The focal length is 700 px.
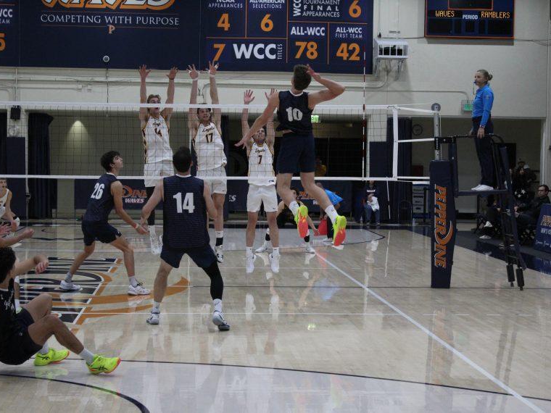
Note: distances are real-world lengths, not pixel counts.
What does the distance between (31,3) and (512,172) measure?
39.2 feet

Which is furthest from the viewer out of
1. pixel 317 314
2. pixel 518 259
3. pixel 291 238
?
pixel 291 238

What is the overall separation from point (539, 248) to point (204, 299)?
306 inches

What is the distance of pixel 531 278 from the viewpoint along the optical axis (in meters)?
9.49

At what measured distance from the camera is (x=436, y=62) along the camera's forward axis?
18328 millimetres

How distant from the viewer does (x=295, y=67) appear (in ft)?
21.8

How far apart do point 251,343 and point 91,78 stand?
13.4 meters

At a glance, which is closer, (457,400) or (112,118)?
(457,400)

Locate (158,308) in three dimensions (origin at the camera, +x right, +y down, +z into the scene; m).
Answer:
(-1.07, 0.93, 6.36)

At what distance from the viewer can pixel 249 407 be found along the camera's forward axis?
414cm

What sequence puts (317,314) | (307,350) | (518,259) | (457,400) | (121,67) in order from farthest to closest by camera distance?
(121,67) → (518,259) → (317,314) → (307,350) → (457,400)

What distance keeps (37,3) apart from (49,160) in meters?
4.26

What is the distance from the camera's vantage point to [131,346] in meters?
5.54

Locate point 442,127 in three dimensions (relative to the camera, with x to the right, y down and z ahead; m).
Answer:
(5.22, -2.46, 21.72)

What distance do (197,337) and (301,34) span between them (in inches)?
495

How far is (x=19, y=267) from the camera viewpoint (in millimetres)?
4789

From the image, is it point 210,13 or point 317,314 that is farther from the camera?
point 210,13

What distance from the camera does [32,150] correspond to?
60.5ft

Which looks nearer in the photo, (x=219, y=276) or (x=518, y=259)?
(x=219, y=276)

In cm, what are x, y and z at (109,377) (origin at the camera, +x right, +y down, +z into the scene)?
(-112, 115, 468)

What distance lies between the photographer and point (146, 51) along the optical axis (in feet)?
55.5

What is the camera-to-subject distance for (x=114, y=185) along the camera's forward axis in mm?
7422

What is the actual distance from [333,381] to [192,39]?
13.6 m
